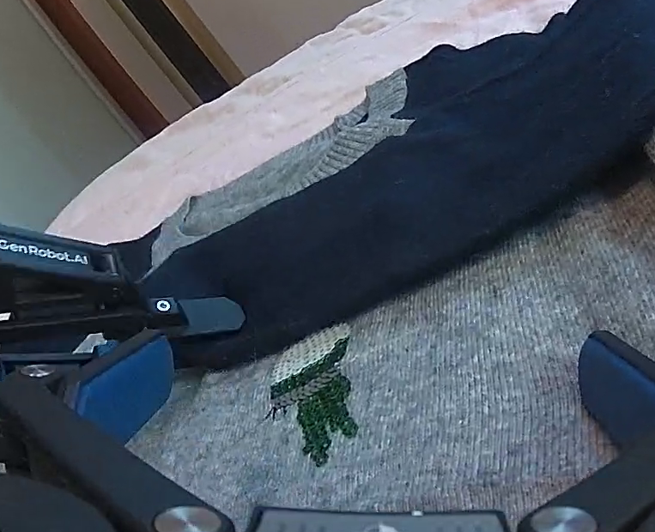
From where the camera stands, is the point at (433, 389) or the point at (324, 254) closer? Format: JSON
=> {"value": "point at (433, 389)"}
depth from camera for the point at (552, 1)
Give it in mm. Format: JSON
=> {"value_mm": 322}
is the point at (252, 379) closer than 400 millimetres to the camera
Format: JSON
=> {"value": true}
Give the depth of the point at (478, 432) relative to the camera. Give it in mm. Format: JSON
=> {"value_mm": 150}
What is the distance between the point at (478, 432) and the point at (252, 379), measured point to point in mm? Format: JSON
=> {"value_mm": 104}
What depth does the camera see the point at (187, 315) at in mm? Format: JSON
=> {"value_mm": 238}
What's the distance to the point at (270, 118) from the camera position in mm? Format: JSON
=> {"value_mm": 497}
